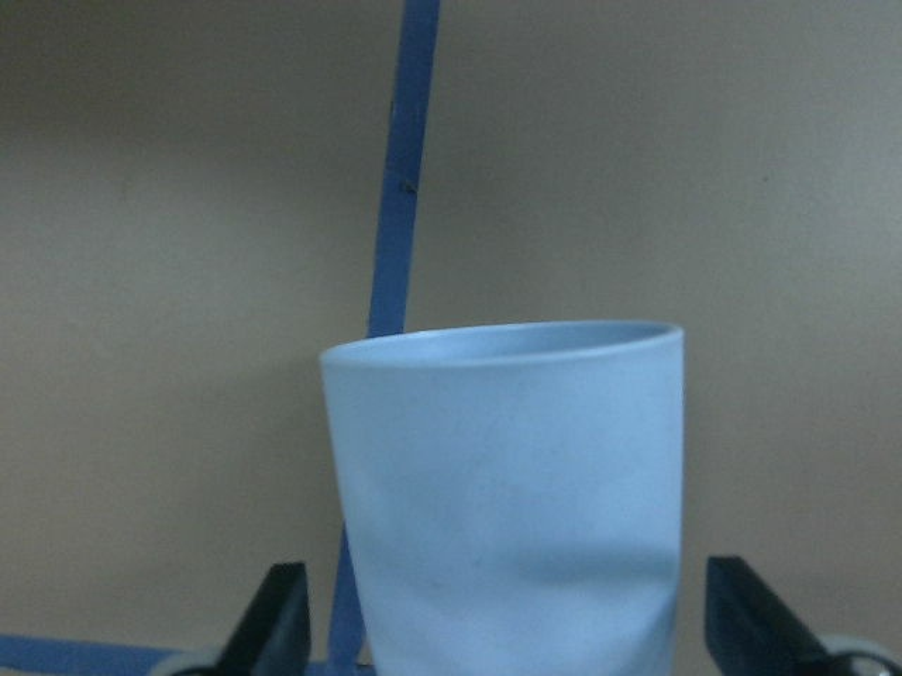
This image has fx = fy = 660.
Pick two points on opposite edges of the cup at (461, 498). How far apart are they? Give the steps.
True size ≈ 7.4 cm
Edge pixels: (341, 498), (680, 498)
Size in pixels = 680 − 341 = 339 px
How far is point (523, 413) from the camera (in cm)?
12.1
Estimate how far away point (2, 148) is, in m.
0.170
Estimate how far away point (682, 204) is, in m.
0.192
